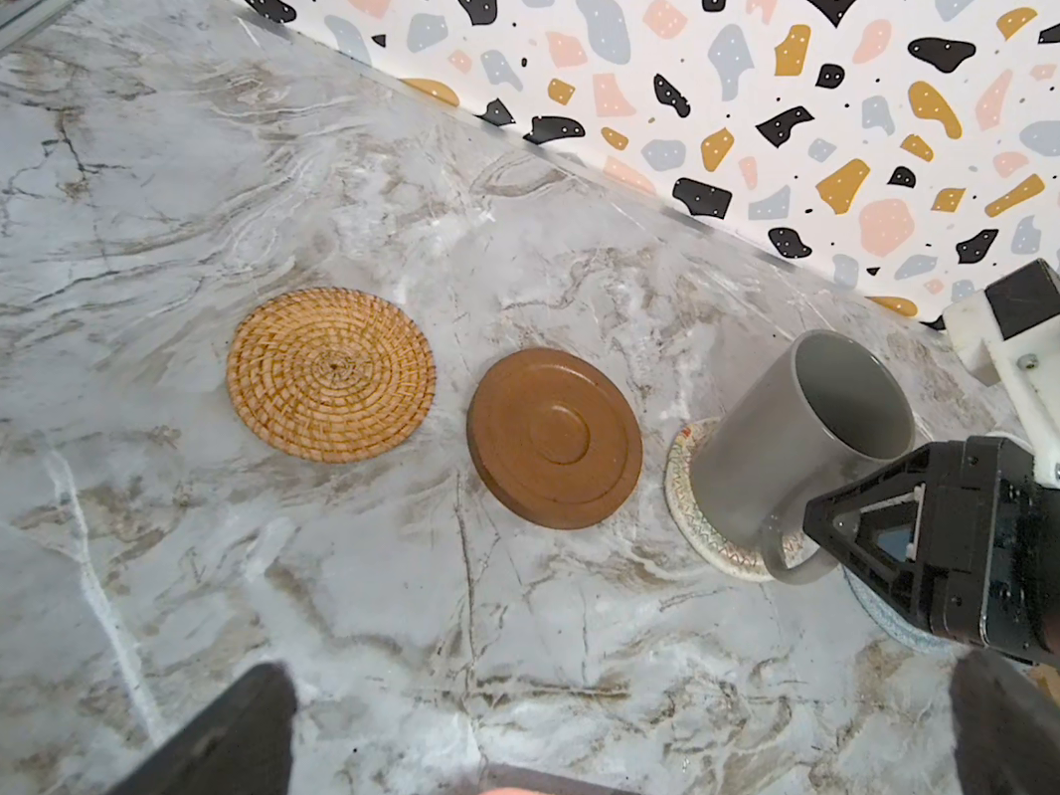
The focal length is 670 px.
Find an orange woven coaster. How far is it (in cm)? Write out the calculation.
Position in the image: (328, 360)
Opposite edges: (331, 289), (331, 462)
Size in pixels = 462 - 289 = 173 px
Physical size ≈ 10.1 cm
Distance from the camera = focal length × physical size / size in pixels = 670 × 10.1 / 173 = 39.1 cm
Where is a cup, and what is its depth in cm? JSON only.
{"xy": [825, 435], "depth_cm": 33.7}
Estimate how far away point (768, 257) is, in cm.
65.2
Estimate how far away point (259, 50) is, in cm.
49.9
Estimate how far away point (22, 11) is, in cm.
45.7
